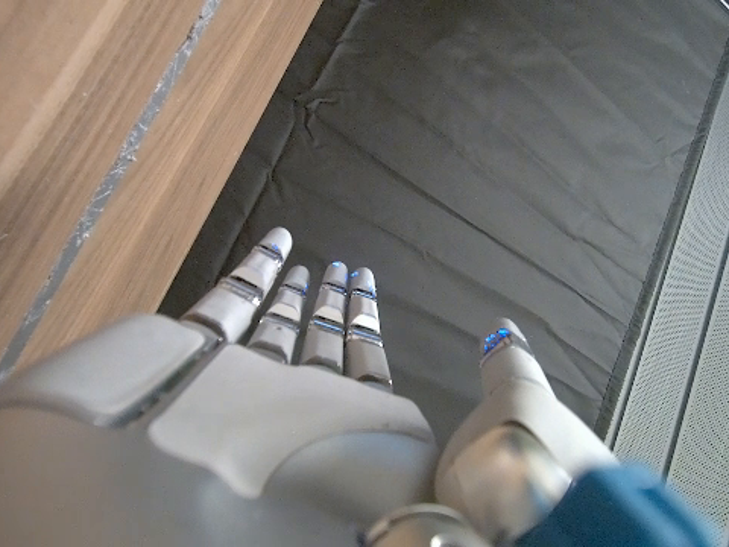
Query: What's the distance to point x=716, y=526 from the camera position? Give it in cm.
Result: 93
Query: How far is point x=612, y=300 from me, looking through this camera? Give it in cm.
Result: 68
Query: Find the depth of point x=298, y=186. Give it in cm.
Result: 55
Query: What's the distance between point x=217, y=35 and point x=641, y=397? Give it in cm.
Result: 167
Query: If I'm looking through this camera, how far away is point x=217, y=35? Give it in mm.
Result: 311
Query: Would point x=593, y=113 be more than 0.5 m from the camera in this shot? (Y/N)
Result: Y
